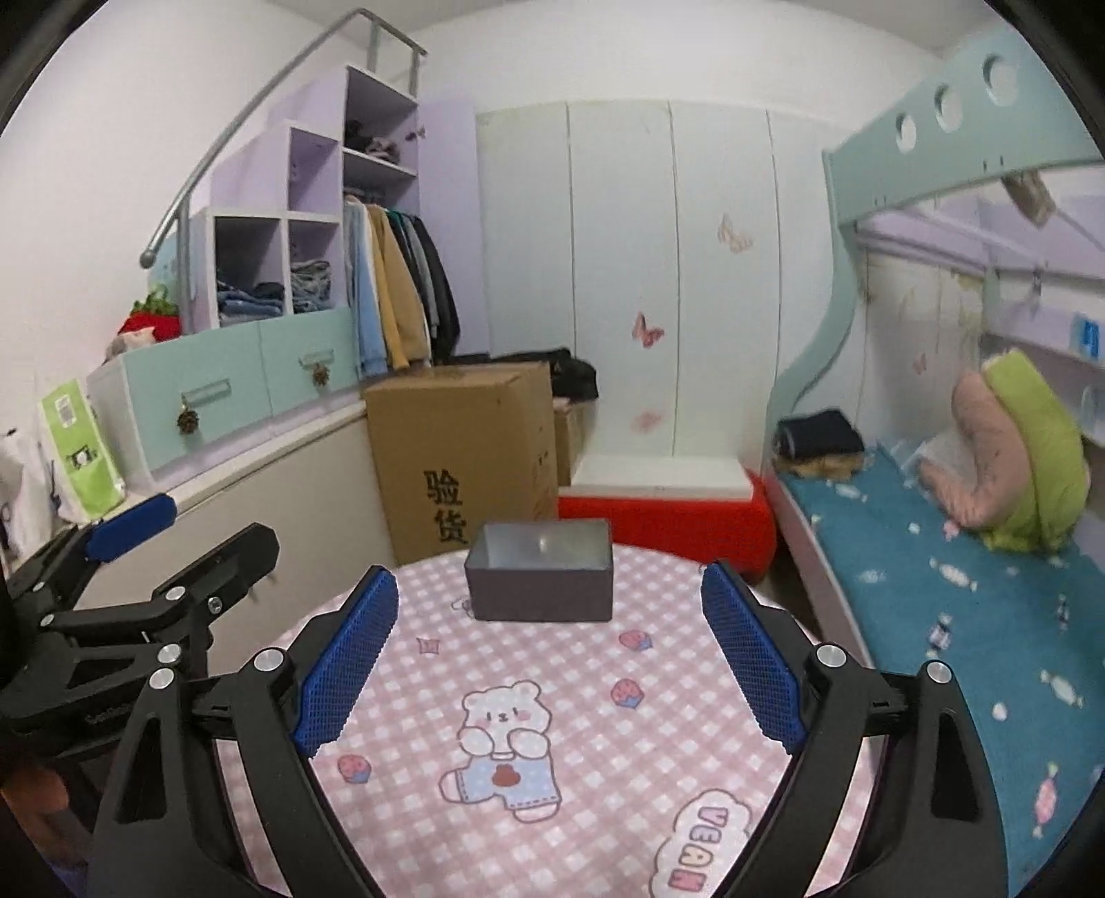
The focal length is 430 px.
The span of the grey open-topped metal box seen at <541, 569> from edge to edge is 5.5 inches.
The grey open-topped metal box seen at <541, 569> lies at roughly 15.3 inches from the camera.
